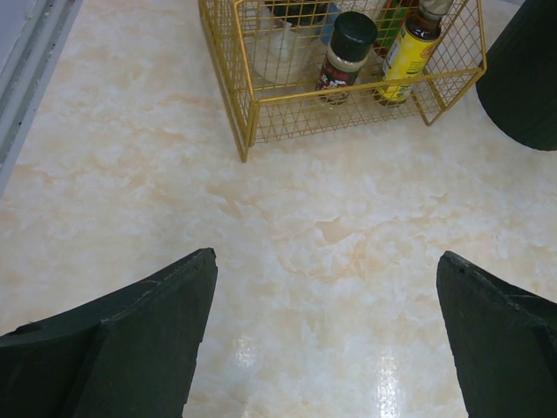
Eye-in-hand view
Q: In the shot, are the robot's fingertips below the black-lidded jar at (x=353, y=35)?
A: yes
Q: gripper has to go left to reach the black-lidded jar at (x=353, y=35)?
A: no
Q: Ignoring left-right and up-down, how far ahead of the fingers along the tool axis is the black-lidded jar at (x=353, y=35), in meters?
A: about 0.260 m
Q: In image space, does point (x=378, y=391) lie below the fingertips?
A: yes
